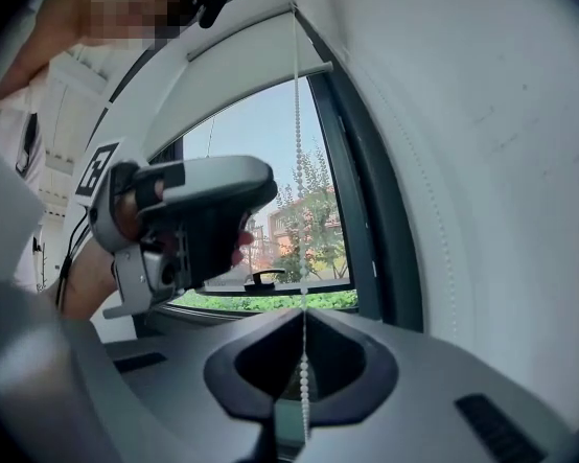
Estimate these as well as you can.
Prompt: Can you tell how far the spot at pixel (366, 217) is from the camera? Report lengths in centimetres. Return JSON.
Response: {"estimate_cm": 22.5}

Prompt: Of the spot at pixel (415, 149) and the spot at pixel (374, 138), which has the smaller depth? Return JSON.
Response: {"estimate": "spot at pixel (415, 149)"}

Prompt: What's the as-the-crow-flies distance from the spot at pixel (202, 258) to the spot at pixel (366, 217)? Report lengths in centimetres. Return JSON.
Response: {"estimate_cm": 22.1}

Prompt: So how far away from us is the spot at pixel (209, 232) in this picture? Report lengths in centimetres. Return JSON.
Response: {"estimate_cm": 13.3}

Prompt: Depth-wise, the spot at pixel (332, 103) or the spot at pixel (202, 258): which comes first? Return JSON.
Response: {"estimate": "spot at pixel (202, 258)"}

Prompt: Checking: how far is the spot at pixel (276, 252) from the spot at pixel (209, 232)? Report lengths in centimetres. Return JSON.
Response: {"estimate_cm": 39.0}

